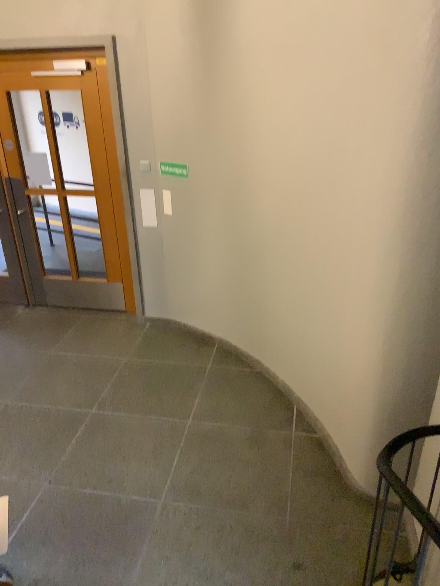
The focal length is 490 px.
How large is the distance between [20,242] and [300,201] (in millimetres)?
2986

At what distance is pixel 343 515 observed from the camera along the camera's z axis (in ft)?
8.78

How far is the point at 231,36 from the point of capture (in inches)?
125

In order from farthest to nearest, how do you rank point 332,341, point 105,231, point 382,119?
point 105,231 → point 332,341 → point 382,119

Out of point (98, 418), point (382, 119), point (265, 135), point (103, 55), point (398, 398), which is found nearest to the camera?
point (382, 119)

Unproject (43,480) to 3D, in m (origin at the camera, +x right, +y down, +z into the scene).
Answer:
(-1.06, 1.18, 2.94)

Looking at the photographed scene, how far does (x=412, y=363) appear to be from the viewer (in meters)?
2.31

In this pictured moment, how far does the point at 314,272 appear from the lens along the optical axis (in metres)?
3.00

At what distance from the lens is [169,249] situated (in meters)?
4.31

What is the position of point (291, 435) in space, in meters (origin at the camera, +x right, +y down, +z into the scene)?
(0.48, 0.99, 3.25)

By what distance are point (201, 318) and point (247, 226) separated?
3.72 feet

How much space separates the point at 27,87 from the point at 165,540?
368 centimetres

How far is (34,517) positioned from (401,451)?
6.66 feet

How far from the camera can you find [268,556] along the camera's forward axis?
2480mm

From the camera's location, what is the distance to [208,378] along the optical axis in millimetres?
3865

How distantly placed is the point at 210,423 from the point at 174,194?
1883mm

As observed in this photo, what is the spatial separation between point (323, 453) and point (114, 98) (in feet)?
10.0

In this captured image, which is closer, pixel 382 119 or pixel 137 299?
pixel 382 119

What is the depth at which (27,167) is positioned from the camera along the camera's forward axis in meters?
4.47

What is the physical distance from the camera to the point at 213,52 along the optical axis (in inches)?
132

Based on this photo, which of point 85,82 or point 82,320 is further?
point 82,320

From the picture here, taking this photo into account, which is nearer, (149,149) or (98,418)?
(98,418)

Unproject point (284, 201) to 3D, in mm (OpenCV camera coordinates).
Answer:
(422, -552, 3146)
